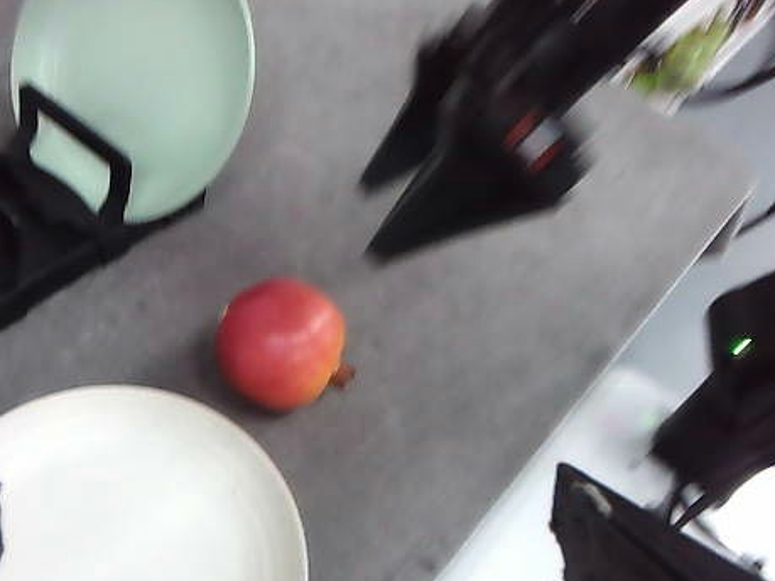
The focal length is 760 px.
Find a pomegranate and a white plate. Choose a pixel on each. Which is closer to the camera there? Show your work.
Pomegranate: pixel (281, 335), depth ≈ 45.5 cm
White plate: pixel (152, 575), depth ≈ 41.1 cm
Compare the depths: 41.1 < 45.5
Answer: white plate
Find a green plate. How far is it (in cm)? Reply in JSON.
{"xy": [134, 27], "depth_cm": 55.8}
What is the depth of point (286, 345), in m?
0.454
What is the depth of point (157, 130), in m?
0.556
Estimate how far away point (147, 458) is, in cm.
45.4
